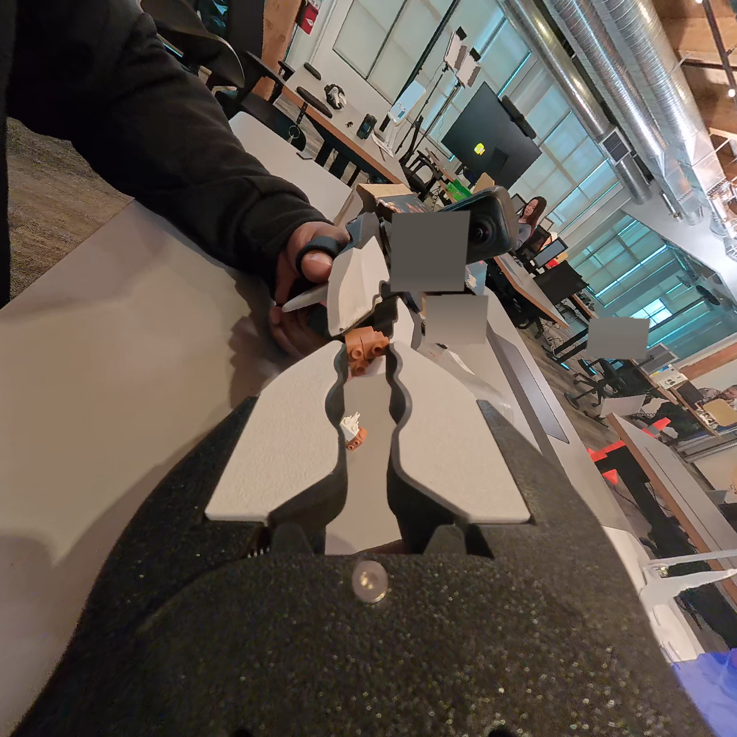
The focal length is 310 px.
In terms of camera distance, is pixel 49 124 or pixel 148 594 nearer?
pixel 148 594

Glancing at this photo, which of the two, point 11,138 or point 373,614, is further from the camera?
point 11,138

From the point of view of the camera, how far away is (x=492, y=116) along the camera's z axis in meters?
4.426

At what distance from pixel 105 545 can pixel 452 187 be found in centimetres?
426.9

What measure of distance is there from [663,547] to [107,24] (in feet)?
6.883

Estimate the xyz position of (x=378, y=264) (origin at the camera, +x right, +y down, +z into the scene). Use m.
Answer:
(0.006, -0.063, 0.187)

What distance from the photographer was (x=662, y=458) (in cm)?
156.7

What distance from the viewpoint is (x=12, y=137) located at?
48.59 inches

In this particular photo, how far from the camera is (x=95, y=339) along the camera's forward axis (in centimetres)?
18.7

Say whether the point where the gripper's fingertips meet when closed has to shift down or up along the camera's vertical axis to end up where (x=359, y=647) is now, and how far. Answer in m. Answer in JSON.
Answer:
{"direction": "down", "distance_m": 0.048}

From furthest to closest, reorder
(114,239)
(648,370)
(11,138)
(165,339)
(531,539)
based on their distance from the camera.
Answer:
(648,370) → (11,138) → (114,239) → (165,339) → (531,539)

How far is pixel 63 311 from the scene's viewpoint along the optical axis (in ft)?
0.608

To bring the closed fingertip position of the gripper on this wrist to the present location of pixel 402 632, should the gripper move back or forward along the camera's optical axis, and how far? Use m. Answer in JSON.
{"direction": "back", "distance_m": 0.100}

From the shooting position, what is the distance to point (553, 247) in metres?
3.148

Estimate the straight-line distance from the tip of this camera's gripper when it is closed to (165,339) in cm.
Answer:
15.7

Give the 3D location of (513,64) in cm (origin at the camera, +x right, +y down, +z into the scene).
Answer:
(232.8, -490.0, 498.1)

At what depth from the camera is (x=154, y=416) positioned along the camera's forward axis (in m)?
0.181

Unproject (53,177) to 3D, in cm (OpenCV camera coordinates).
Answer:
(-125.5, -76.1, 123.2)

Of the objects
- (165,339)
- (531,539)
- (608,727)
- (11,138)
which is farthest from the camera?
(11,138)

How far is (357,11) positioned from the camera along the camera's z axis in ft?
14.532

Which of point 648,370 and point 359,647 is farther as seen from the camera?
point 648,370

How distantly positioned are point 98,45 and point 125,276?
0.171 metres

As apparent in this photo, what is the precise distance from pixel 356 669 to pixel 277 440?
49mm

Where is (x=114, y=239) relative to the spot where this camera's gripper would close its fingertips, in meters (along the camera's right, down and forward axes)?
(-0.196, -0.090, 0.095)

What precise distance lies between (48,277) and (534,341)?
5126mm

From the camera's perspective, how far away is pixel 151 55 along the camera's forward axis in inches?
10.09

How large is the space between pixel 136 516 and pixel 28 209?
1.646 metres
